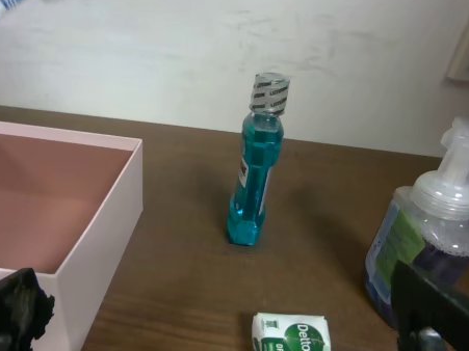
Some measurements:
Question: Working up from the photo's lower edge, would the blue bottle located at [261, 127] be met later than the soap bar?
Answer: yes

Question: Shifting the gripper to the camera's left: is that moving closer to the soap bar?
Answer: no

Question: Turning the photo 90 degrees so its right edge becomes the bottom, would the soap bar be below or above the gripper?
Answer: below

